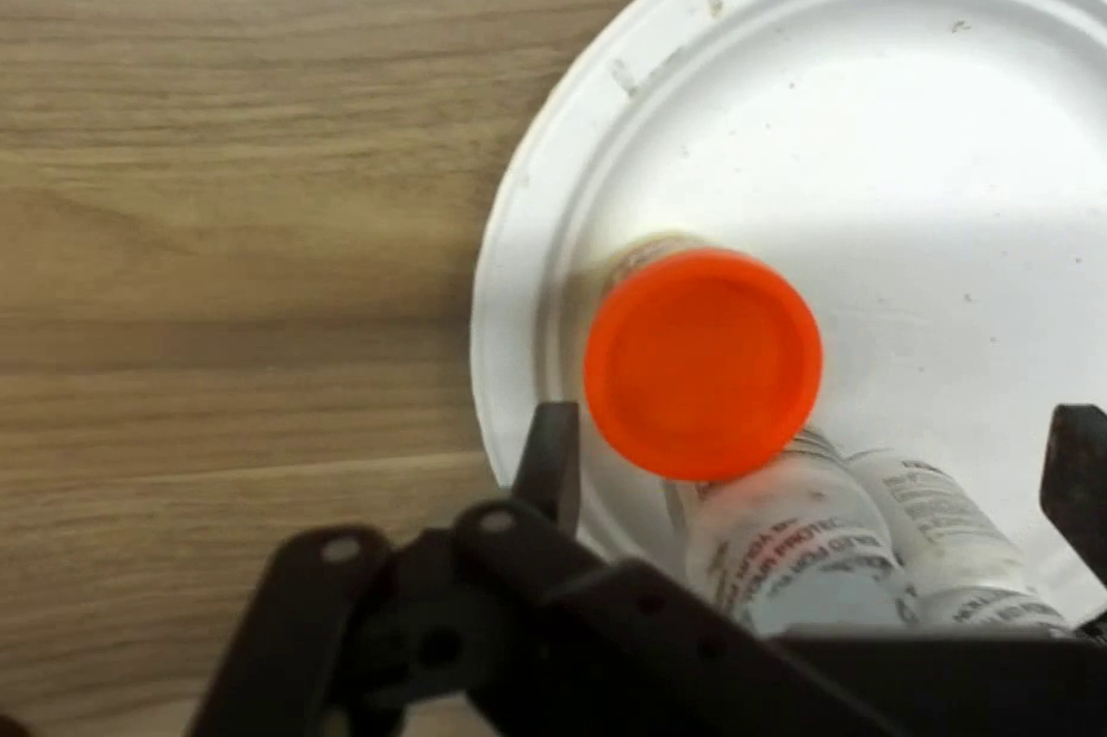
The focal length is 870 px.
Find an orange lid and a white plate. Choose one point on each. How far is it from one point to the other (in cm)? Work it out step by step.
Orange lid: pixel (702, 354), depth: about 18.0 cm
White plate: pixel (930, 95), depth: about 22.4 cm
Gap across the image: about 8.9 cm
Depth gap = 22.4 - 18.0 = 4.4 cm
Distance = sqrt(gap across the image^2 + depth gap^2) = sqrt(8.9^2 + 4.4^2) = 9.9 cm
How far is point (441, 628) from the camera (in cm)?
11.2
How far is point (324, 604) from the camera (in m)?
0.097
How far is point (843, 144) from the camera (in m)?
0.226
